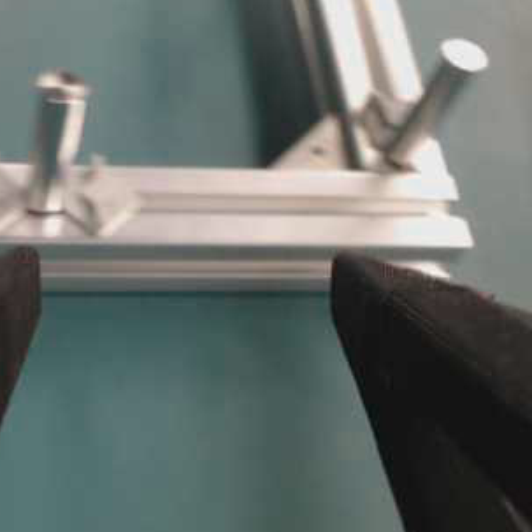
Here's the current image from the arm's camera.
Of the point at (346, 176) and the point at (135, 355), the point at (346, 176) is higher.
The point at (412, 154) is 1.3 inches above the table.
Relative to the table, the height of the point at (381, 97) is 1.2 inches.
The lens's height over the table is 12.3 inches.
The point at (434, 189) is 1.1 inches above the table.
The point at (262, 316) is 0.0 inches above the table.
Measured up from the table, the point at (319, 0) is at 1.0 inches.
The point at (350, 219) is 1.0 inches above the table.
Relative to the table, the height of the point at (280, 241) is 1.1 inches.
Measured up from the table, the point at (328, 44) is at 1.0 inches.
